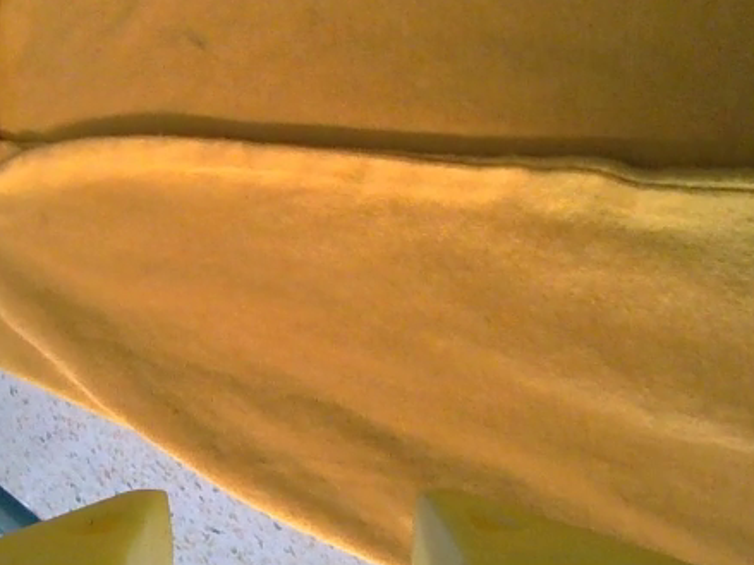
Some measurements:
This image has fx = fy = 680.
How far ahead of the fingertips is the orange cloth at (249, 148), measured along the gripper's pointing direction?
10.0 cm
